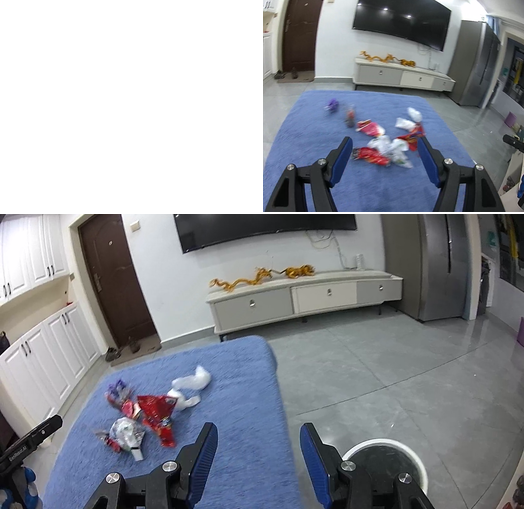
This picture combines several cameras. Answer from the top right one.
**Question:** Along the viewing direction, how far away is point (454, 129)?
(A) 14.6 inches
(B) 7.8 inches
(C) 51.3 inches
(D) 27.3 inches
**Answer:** C

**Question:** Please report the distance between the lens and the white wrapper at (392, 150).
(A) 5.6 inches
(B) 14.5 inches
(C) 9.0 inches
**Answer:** C

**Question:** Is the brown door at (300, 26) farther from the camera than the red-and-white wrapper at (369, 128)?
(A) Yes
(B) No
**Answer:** A

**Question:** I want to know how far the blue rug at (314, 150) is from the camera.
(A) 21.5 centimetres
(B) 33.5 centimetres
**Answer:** A

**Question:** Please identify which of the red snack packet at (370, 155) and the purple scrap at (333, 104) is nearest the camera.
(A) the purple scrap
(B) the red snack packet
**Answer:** B

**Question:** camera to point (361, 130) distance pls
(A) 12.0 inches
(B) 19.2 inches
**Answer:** A

